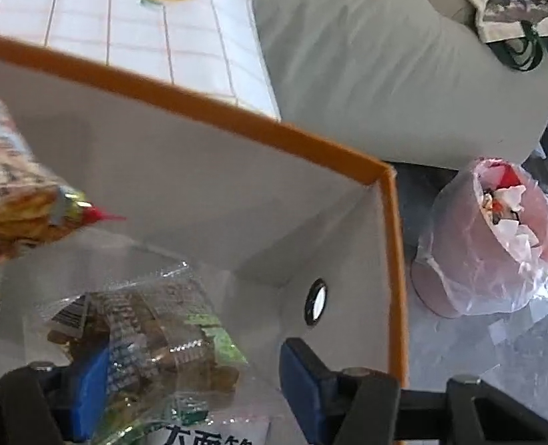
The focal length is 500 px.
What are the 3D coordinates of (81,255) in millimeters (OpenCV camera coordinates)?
(-101, 17, 250)

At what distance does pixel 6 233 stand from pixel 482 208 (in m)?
0.72

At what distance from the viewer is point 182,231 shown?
25.1 centimetres

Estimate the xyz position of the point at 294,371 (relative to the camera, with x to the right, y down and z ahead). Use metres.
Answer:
(0.005, 0.035, 0.113)

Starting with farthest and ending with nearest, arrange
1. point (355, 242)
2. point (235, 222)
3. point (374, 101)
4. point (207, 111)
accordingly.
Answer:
point (374, 101), point (235, 222), point (355, 242), point (207, 111)

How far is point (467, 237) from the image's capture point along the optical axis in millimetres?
738

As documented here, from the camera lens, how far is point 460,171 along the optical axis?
2.679ft

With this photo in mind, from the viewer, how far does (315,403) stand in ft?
0.32

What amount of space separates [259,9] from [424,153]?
0.38 metres

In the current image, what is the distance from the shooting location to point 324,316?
0.740 feet

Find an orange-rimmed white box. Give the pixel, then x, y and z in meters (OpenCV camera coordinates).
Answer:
(209,120), at (-0.025, -0.040, 0.193)

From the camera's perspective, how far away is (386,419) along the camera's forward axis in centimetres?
7.8

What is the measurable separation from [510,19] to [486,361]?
64.6 centimetres

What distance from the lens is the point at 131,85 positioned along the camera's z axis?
18.1 centimetres

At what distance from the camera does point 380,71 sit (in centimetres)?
67.6

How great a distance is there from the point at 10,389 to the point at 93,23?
0.36 m

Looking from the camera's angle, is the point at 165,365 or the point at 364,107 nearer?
the point at 165,365

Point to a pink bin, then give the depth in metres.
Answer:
(496, 233), 0.719 metres

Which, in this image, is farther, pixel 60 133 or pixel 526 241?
pixel 526 241
